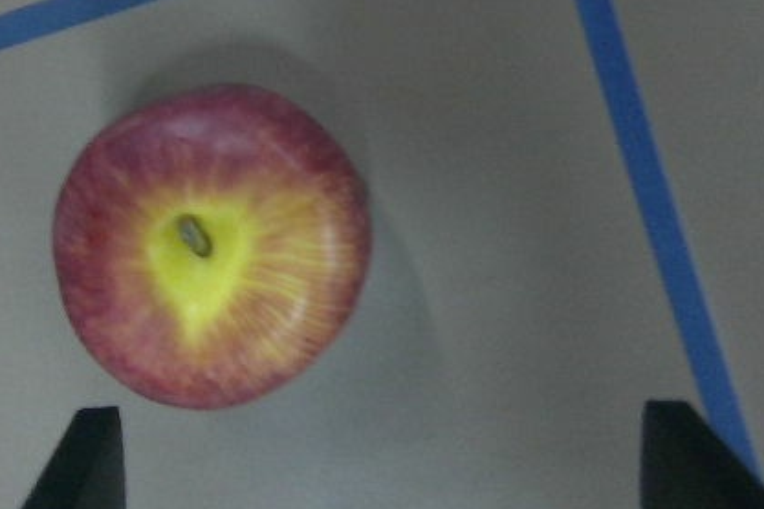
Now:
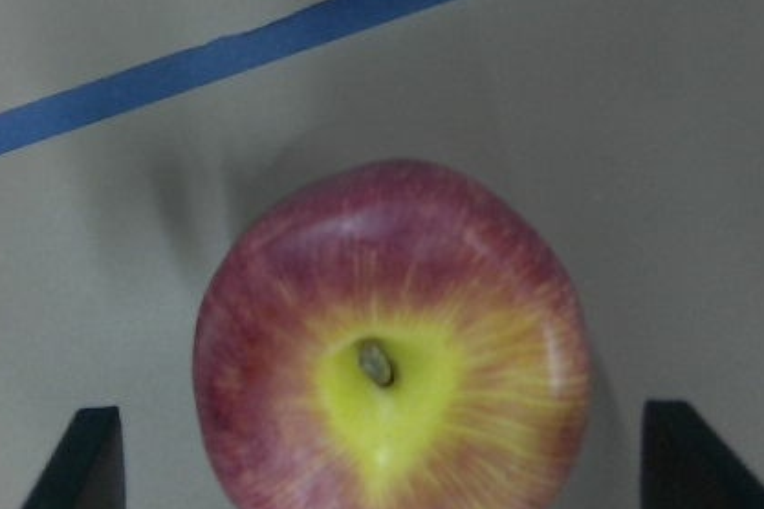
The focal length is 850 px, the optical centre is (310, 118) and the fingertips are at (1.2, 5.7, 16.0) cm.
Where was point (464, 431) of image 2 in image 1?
[255, 284]
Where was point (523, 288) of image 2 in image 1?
[301, 176]
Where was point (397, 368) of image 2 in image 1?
[211, 241]
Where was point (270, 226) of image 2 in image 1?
[113, 128]
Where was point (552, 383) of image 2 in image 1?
[322, 248]
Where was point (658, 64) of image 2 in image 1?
[455, 14]
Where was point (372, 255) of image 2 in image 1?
[187, 149]
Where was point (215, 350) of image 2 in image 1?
[67, 224]
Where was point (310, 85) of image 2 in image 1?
[173, 23]
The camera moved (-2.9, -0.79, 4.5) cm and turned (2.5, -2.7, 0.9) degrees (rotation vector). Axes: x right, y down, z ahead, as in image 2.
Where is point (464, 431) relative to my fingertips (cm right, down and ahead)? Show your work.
Same point in image 1: (255, 284)
Lens distortion: small
Without the rotation = (255, 284) rotated by (-2.5, 2.7, -0.9) degrees = (298, 323)
Parallax in x = 298 - 464 = -166 px
Pixels from centre = 298 - 310 = -12 px
Depth = (focal length × move right - pixels from centre × move ahead) / parallax = (850 × (-2.9) - (-12) × 4.5) / (-166) = (-2465 - (-54)) / (-166) = -2411 / (-166) = 14.5 cm
Right of the camera = (x - centre x) × depth / focal length = (464 - 310) × 14.5 / 850 = 2.6 cm
Down from the camera = (y - centre y) × depth / focal length = (431 - 118) × 14.5 / 850 = 5.3 cm
Offset = (right, down, depth) - fingertips = (2.6, 5.3, 14.5) - (1.2, 5.7, 16.0) = (1.4, -0.4, -1.5) cm
Between the fingers? yes
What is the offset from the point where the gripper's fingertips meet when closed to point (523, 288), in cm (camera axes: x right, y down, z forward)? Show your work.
Same point in image 1: (301, 176)
Lens distortion: small
Without the rotation = (301, 176) rotated by (-2.5, 2.7, -0.9) degrees = (342, 213)
Parallax in x = 342 - 523 = -181 px
Pixels from centre = 342 - 310 = 32 px
Depth = (focal length × move right - pixels from centre × move ahead) / parallax = (850 × (-2.9) - 32 × 4.5) / (-181) = (-2465 - 144) / (-181) = -2609 / (-181) = 14.4 cm
Right of the camera = (x - centre x) × depth / focal length = (523 - 310) × 14.4 / 850 = 3.6 cm
Down from the camera = (y - centre y) × depth / focal length = (288 - 118) × 14.4 / 850 = 2.9 cm
Offset = (right, down, depth) - fingertips = (3.6, 2.9, 14.4) - (1.2, 5.7, 16.0) = (2.4, -2.8, -1.6) cm
Between the fingers? no
